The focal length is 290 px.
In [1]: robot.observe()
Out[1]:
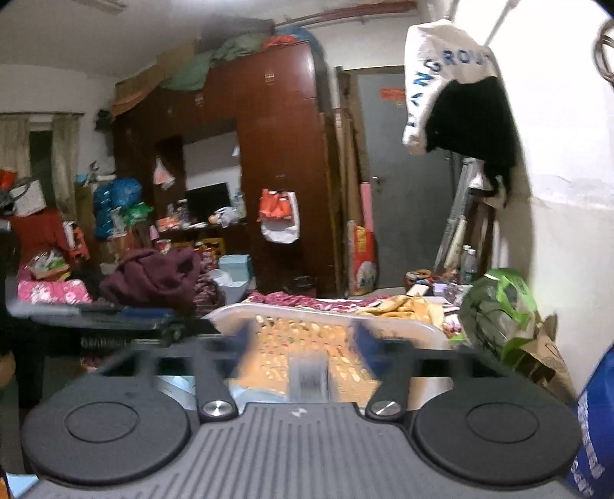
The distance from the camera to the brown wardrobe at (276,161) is 2.37 m.
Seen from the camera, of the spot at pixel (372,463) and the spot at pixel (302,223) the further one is the spot at pixel (302,223).
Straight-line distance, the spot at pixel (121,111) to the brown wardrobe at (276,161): 2.35 m.
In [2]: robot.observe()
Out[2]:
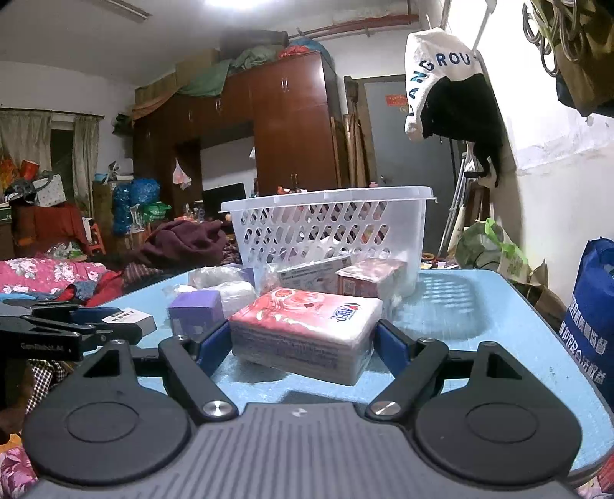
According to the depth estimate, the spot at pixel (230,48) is 2.52 m from the camera.
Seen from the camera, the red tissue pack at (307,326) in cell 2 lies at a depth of 0.12 m.
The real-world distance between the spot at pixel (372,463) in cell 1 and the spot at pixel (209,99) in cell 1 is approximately 2.98 m.
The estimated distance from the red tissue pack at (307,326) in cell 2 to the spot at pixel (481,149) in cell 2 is 1.36 m.
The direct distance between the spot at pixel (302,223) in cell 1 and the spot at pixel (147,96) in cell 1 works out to 2.41 m.
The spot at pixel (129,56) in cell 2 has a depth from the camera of 2.54 m.
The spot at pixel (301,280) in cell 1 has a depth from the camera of 2.49 m.
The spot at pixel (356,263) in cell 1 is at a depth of 2.52 m.
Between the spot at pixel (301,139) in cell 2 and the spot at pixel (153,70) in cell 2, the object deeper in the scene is the spot at pixel (153,70) in cell 2.
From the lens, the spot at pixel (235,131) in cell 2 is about 2.85 m away.
